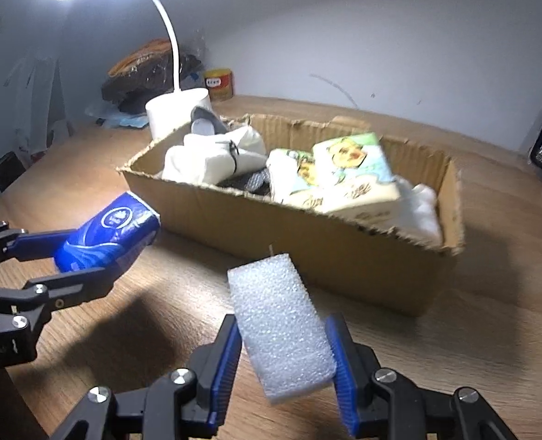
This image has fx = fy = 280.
[INFO] deeper of the point at x=316, y=305 and the point at x=101, y=64: The point at x=101, y=64.
[INFO] the point at x=485, y=293 camera distance: 172mm.
[INFO] the point at x=85, y=427 z-depth: 48mm.
[INFO] the point at x=186, y=145 z distance from camera: 207mm.
[INFO] farther from lens, the point at x=344, y=367 or the point at x=91, y=341: The point at x=91, y=341.
[INFO] estimated 3D distance, the point at x=91, y=341 to the point at x=344, y=367: 194mm.
[INFO] Euclidean the point at x=485, y=293–the point at x=186, y=145: 262mm.
